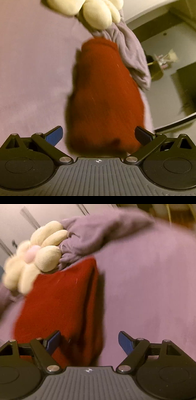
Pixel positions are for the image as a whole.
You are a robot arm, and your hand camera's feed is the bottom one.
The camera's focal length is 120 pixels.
Which of the cream flower-shaped pillow near (35, 259) and the rumpled purple blanket near (100, 233) is the camera farther from?
Between the rumpled purple blanket near (100, 233) and the cream flower-shaped pillow near (35, 259), the one that lies farther from the camera is the cream flower-shaped pillow.
What's farther from the viewpoint: the point at (139, 329) or the point at (145, 294)?
Measured from the camera, the farther of the point at (139, 329) and the point at (145, 294) is the point at (145, 294).
How much distance separates the camera from the point at (99, 332)? Round it.
Relative to the camera, the point at (99, 332) sits at a depth of 20 cm.
How far away from the viewer does the point at (161, 241) sit? Round it.
The camera depth at the point at (161, 241) is 27 cm.
Which one is farther, camera-wise: the point at (183, 284) or the point at (139, 215)?
Of the point at (183, 284) and the point at (139, 215), the one farther from the camera is the point at (139, 215).
From the camera, how far is the point at (47, 258)? Round it.
The distance from the camera to the point at (47, 258) comes out to 52 cm.
